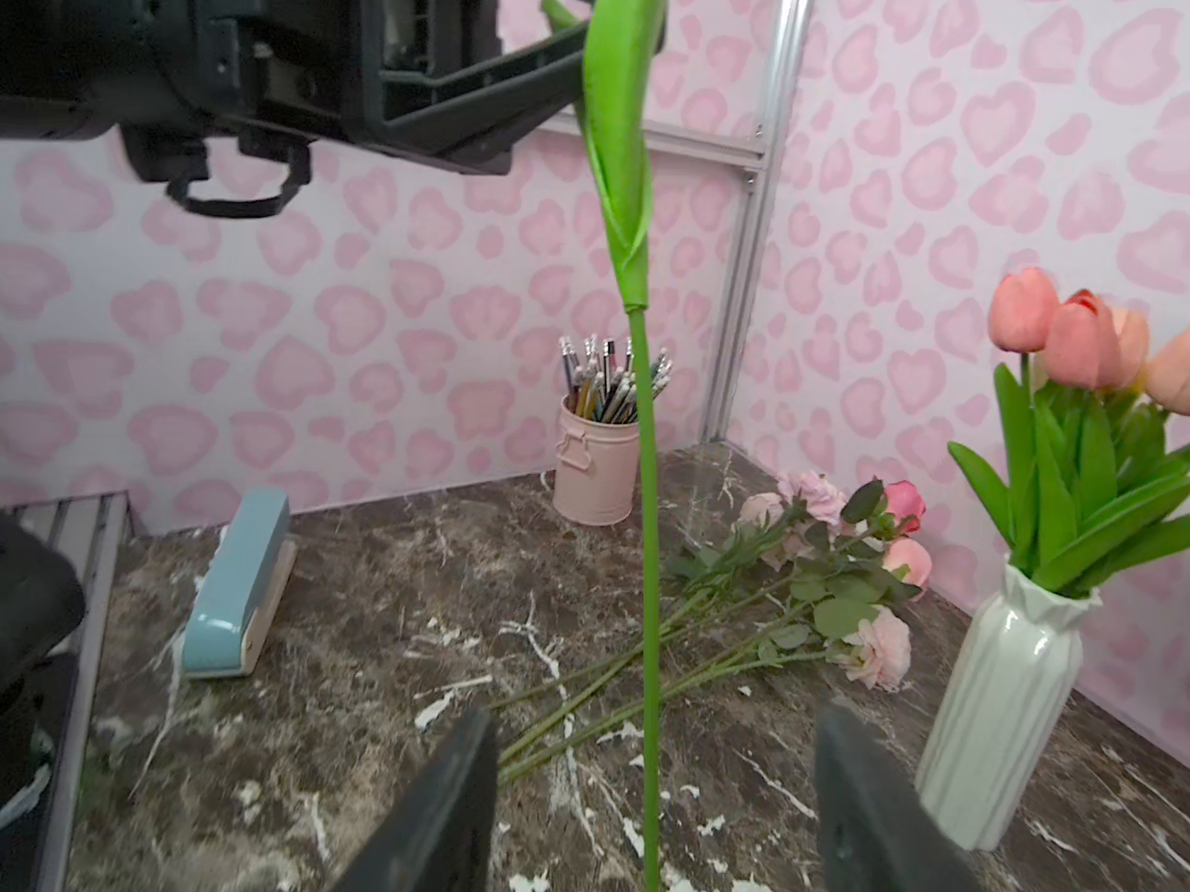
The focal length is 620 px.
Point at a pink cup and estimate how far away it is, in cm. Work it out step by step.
Pixel: (599, 448)
Edges: (591, 525), (600, 423)
Apparent size = sqrt((600 - 591)**2 + (525 - 423)**2) = 102 px
Actual size ~ 11.2 cm
Distance = focal length * actual size / apparent size = 620 * 11.2 / 102 = 68.1 cm
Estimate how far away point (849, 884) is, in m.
0.080
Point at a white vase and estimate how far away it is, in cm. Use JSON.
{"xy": [1018, 664], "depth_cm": 36.3}
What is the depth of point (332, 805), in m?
0.368
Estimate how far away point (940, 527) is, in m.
0.710
